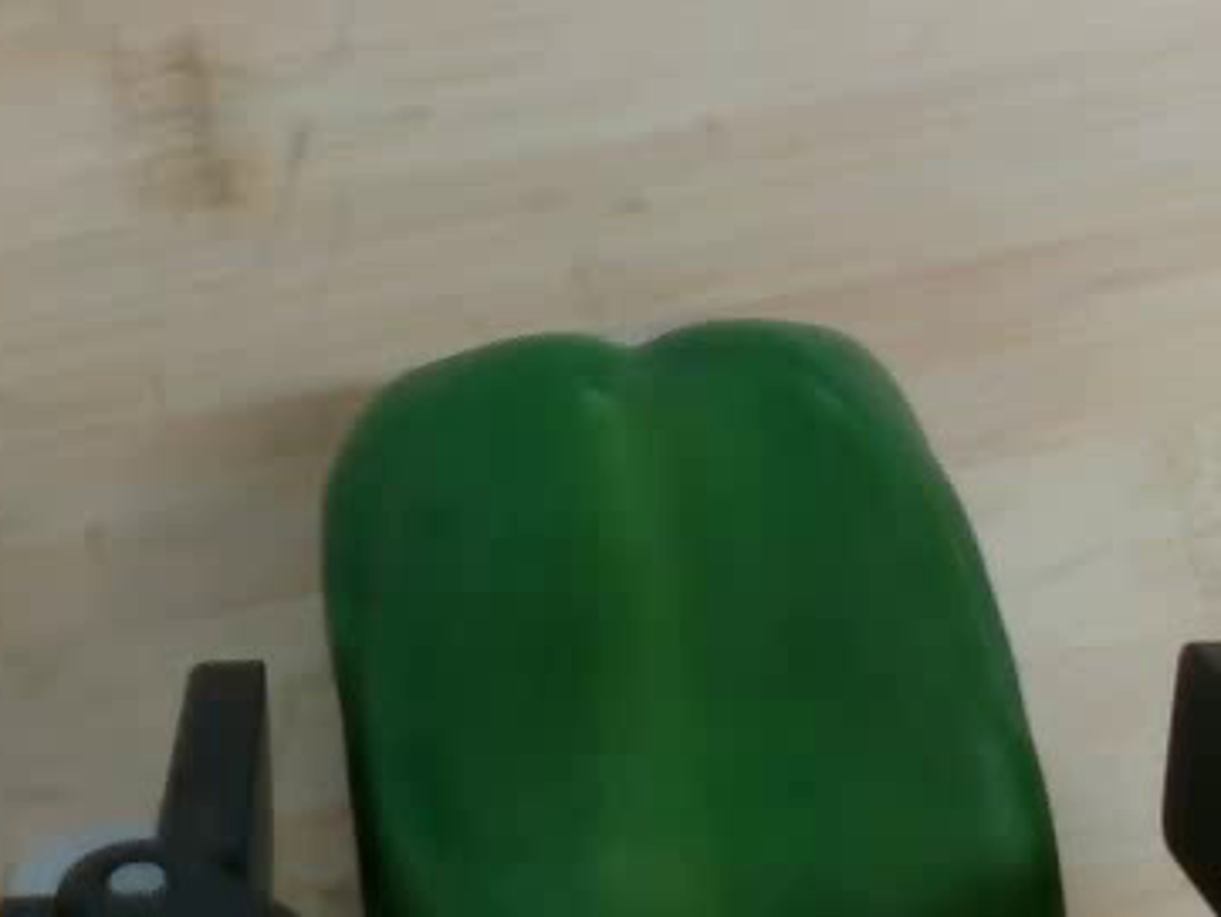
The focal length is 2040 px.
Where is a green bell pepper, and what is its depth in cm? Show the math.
Location: (688, 729)
Edges: (341, 713), (1009, 661)
Span in pixels = √((1009 - 341)² + (713 - 661)²) = 670 px
Real span ≈ 5.6 cm
Distance = focal length · real span / span in pixels = 2040 · 5.6 / 670 = 17.1 cm
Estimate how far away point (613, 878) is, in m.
0.165
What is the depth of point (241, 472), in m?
0.231
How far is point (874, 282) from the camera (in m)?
0.238
